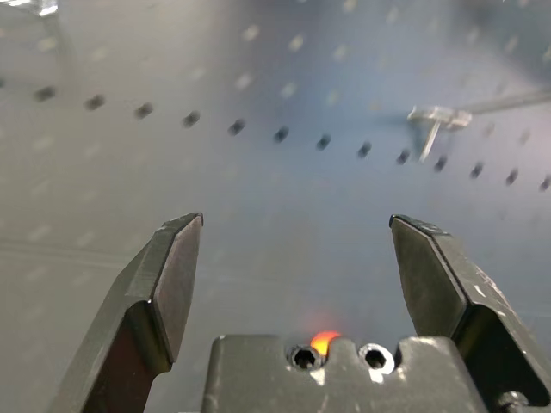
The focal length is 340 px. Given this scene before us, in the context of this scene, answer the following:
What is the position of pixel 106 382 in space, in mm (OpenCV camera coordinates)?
(-31, 33, 63)

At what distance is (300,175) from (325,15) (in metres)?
0.09

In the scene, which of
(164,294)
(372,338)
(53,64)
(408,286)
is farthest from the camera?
(372,338)

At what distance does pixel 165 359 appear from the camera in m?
0.09

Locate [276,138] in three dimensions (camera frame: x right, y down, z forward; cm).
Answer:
(0.3, -3.9, 19.6)

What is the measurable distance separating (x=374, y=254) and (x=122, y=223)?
0.499ft

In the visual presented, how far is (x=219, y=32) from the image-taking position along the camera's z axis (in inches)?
7.36

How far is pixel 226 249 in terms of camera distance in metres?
0.20

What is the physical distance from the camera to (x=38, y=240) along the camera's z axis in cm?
18.9

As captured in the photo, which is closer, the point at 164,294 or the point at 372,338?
the point at 164,294

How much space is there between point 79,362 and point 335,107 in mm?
176

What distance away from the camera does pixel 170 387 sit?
0.700 ft

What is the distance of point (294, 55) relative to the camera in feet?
0.63

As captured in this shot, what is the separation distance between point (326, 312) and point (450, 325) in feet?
0.45

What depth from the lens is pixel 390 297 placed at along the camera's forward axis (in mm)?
217

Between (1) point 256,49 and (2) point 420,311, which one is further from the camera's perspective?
(1) point 256,49

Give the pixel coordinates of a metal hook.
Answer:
(435,120)

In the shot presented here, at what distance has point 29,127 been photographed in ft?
0.60
